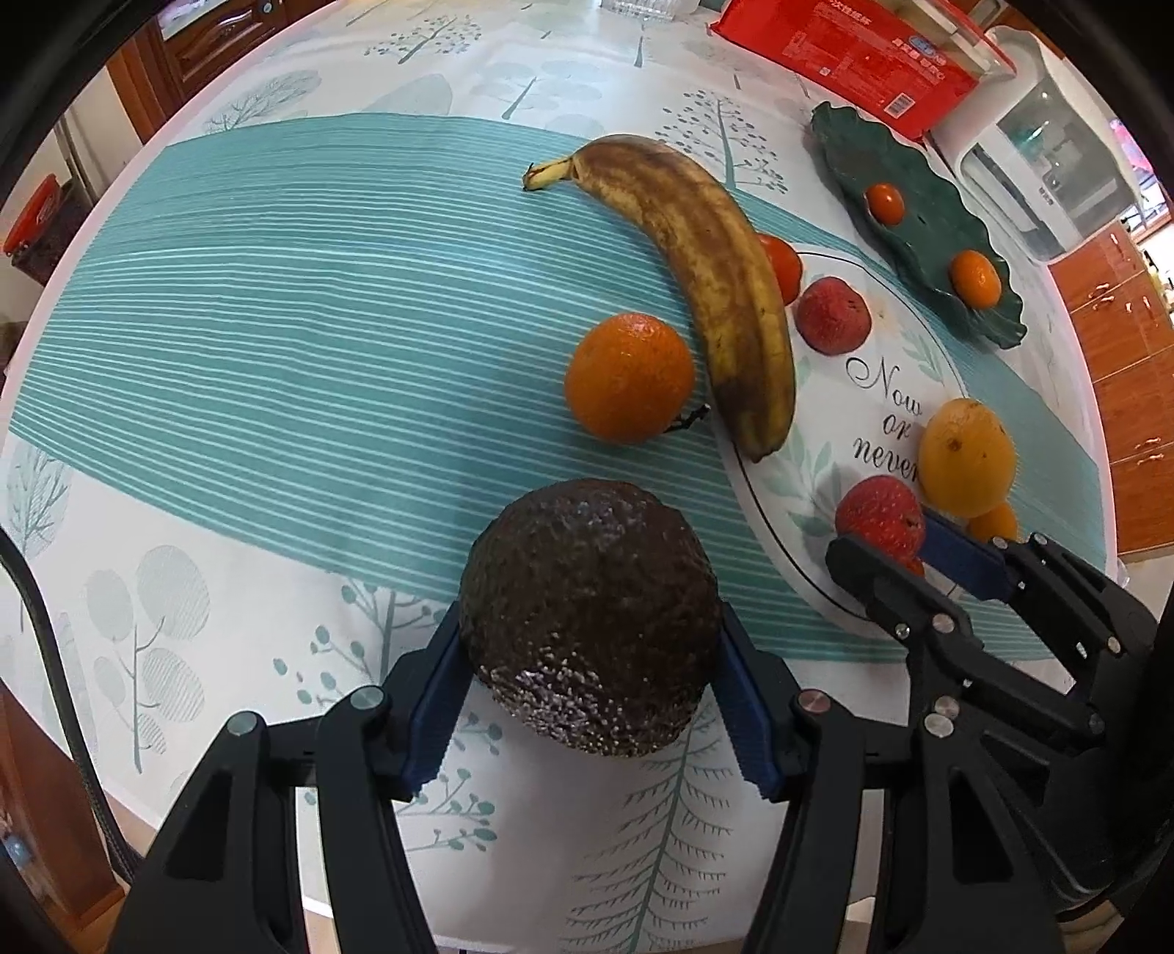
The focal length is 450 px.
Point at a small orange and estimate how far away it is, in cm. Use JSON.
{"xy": [629, 372], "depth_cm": 12.0}
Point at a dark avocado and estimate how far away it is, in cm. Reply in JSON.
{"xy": [588, 591], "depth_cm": 8.1}
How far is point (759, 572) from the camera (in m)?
0.15
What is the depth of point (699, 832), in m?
0.13
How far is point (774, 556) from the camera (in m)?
0.15
